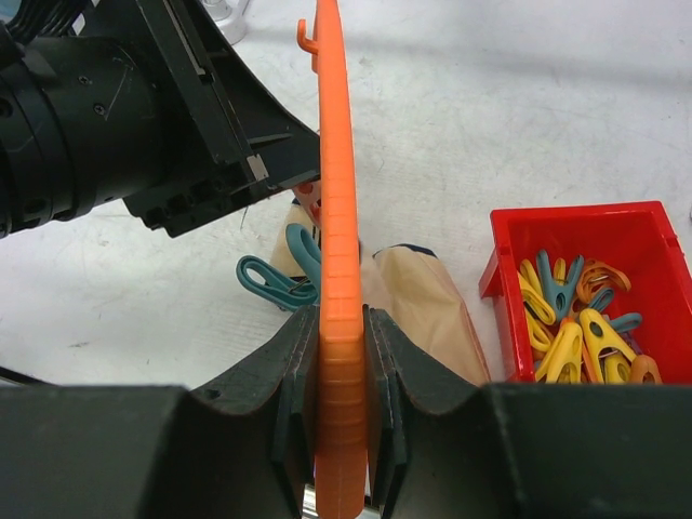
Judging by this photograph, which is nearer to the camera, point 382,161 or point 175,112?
point 175,112

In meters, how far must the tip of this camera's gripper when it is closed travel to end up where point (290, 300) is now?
0.185

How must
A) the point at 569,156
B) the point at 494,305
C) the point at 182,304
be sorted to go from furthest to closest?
the point at 569,156 → the point at 182,304 → the point at 494,305

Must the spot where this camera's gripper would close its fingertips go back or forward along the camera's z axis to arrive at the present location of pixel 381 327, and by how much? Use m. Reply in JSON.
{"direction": "back", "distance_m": 0.030}

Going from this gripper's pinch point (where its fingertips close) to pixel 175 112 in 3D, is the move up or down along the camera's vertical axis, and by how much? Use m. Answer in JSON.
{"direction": "up", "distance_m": 0.069}

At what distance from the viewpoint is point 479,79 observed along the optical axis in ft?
1.566

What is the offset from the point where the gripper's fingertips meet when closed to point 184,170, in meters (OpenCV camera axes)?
(-0.057, -0.052, 0.009)

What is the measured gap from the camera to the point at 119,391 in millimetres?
34

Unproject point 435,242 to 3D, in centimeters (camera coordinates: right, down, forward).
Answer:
(8.4, -1.4, 39.1)

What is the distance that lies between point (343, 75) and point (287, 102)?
37.3 centimetres

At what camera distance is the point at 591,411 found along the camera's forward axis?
1.27 inches

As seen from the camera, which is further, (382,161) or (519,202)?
(382,161)

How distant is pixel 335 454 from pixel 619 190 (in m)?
0.401

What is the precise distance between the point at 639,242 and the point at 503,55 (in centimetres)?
29.2

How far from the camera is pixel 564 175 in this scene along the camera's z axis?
0.408 metres

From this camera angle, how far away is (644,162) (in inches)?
15.92

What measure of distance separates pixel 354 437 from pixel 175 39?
0.138 metres

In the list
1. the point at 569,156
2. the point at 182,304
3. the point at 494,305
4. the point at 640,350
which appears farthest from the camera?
the point at 569,156

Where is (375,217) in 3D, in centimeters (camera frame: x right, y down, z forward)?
(3.1, -3.9, 41.0)

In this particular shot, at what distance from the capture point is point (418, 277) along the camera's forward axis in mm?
331

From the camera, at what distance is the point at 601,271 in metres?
0.329

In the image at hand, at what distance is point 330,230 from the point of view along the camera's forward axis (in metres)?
0.123

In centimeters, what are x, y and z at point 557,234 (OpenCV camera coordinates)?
(16.0, -1.8, 31.7)

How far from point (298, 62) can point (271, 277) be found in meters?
0.319

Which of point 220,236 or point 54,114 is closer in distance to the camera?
point 54,114

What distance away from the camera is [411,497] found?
69mm

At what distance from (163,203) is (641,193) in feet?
1.356
